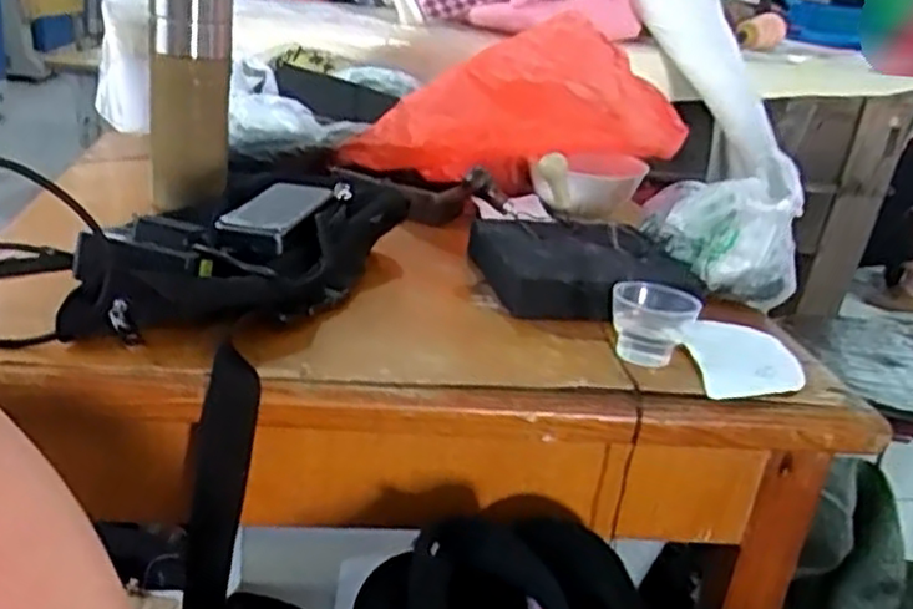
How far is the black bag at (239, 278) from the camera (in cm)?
61.6
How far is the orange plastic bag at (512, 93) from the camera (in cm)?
81.9
